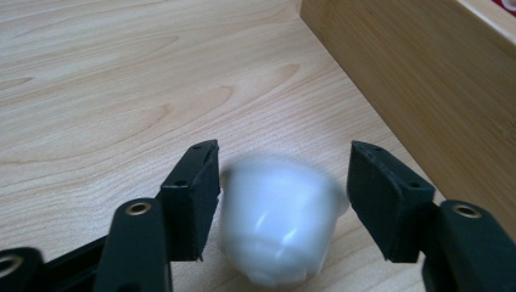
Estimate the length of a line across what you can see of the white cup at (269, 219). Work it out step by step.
True size: about 3.4 cm
Edge pixels: (222, 199), (328, 244)
Size in the image = sqrt((328 - 222)^2 + (244 - 199)^2) = 115 px
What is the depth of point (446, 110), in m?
0.124
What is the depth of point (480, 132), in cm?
11.3
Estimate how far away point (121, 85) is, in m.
0.171
